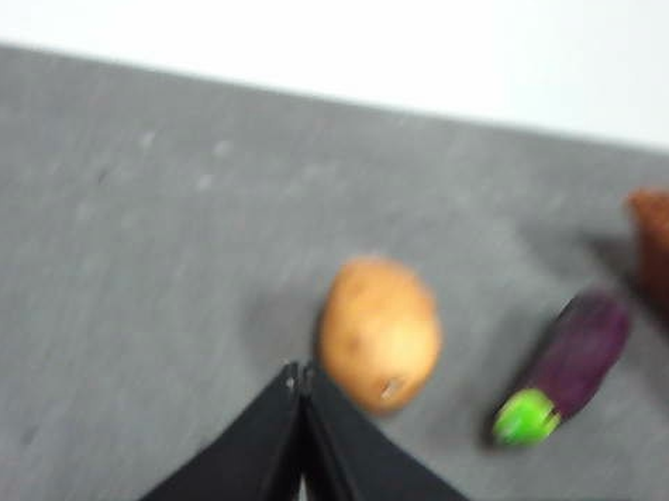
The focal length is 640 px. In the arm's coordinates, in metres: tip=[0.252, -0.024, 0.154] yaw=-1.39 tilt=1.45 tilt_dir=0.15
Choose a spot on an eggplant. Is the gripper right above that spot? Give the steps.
Eggplant: at (586, 341)
Spot straight below the gripper: below the picture
Gap right in the picture ~ 0.188 m
Gap up in the picture ~ 0.198 m
Picture right, in the arm's axes = (cos(yaw), sin(yaw)) = (cos(-1.39), sin(-1.39)) = (0.180, -0.984)
Picture up, in the arm's axes = (-sin(yaw), cos(yaw)) = (0.984, 0.180)
Move = gap right * picture right + gap up * picture up = 0.188 * (0.180, -0.984) + 0.198 * (0.984, 0.180) = (0.229, -0.149) m
New position = tip + move = (0.252, -0.024) + (0.229, -0.149) = (0.481, -0.173) m
Length of the move = sqrt(0.229**2 + (-0.149)**2) = 0.273 m
Lined up (within 0.02 m)? 0.273 >= 0.02, so no
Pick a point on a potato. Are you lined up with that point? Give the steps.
Potato: at (379, 337)
Spot straight below the gripper: below the picture
Gap right in the picture ~ 0.059 m
Gap up in the picture ~ 0.155 m
Picture right, in the arm's axes = (cos(yaw), sin(yaw)) = (cos(-1.39), sin(-1.39)) = (0.180, -0.984)
Picture up, in the arm's axes = (-sin(yaw), cos(yaw)) = (0.984, 0.180)
Move = gap right * picture right + gap up * picture up = 0.059 * (0.180, -0.984) + 0.155 * (0.984, 0.180) = (0.163, -0.030) m
New position = tip + move = (0.252, -0.024) + (0.163, -0.030) = (0.415, -0.054) m
Length of the move = sqrt(0.163**2 + (-0.030)**2) = 0.166 m
Lined up (within 0.02 m)? 0.166 >= 0.02, so no
